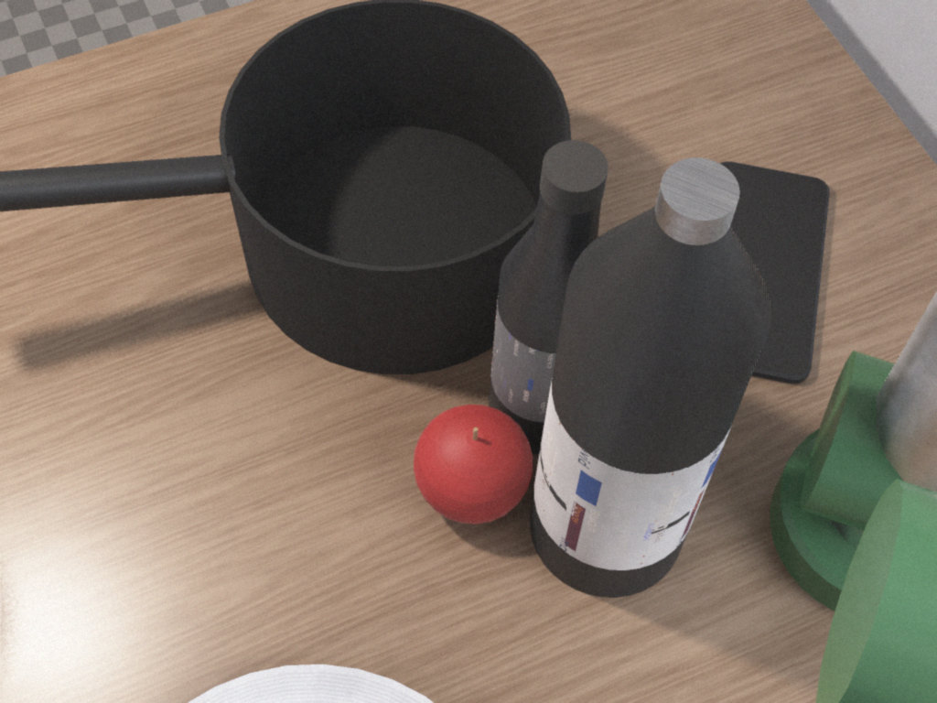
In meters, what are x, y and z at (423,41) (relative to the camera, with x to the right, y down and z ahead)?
(-0.028, -0.193, 0.871)

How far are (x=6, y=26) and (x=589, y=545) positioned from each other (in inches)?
64.82

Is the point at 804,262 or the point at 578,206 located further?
the point at 804,262

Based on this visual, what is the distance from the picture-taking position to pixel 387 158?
92.4 centimetres

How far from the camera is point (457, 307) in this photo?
2.587ft

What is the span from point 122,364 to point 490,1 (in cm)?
38.1

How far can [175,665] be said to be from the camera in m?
0.75

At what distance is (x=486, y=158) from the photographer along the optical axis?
92.6 cm

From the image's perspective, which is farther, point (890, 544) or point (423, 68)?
point (423, 68)

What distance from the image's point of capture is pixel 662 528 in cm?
70.1

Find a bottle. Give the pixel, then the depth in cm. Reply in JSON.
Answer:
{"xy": [543, 283], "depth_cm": 68.5}

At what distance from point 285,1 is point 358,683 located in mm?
509

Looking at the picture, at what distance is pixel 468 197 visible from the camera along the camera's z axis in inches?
35.79

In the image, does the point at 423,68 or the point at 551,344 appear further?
the point at 423,68

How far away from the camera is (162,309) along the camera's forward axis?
2.829 feet

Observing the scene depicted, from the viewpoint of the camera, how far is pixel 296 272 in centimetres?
77.3

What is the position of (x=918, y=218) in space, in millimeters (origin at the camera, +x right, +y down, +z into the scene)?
(295, -87, 916)

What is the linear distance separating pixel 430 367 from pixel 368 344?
4.6 centimetres
